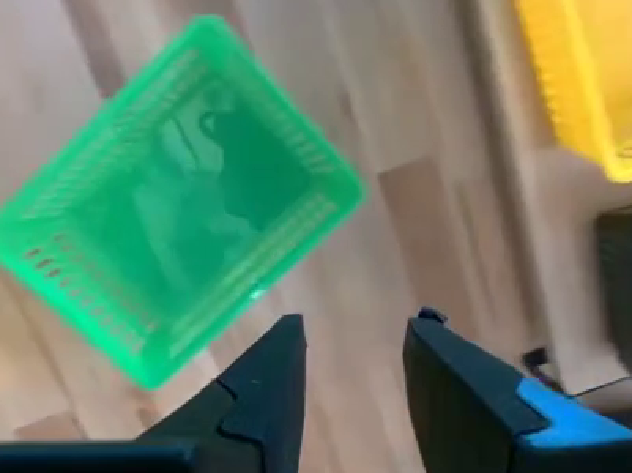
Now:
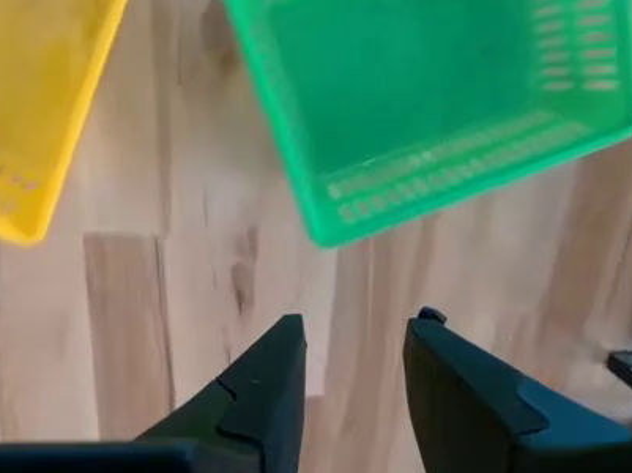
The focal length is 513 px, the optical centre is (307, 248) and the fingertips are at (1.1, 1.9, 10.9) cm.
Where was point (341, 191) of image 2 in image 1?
[183, 322]
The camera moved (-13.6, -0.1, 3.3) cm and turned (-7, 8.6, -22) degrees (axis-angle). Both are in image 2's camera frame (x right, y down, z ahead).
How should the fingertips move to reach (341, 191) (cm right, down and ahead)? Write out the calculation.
Match in image 1: (183, 322)
Lens distortion: small
With the camera's turn undone = (183, 322) rotated by (7, -8.6, 22) degrees = (92, 193)
Shift in x = 92 - 341 = -249 px
Pixels from centre = 92 - 307 = -215 px
Depth = (focal length × move right - pixels from centre × move ahead) / shift = (513 × (-13.6) - (-215) × 3.3) / (-249) = (-6976.8 - (-709.5)) / (-249) = -6267.3 / (-249) = 25.2 cm
Right of the camera = (x - centre x) × depth / focal length = (341 - 307) × 25.2 / 513 = 1.7 cm
Down from the camera = (y - centre y) × depth / focal length = (191 - 248) × 25.2 / 513 = -2.8 cm
From the fingertips = (right, down, depth) - fingertips = (1.7, -2.8, 25.2) - (1.1, 1.9, 10.9) = (0.6, -4.7, 14.3) cm
Between the fingers? no
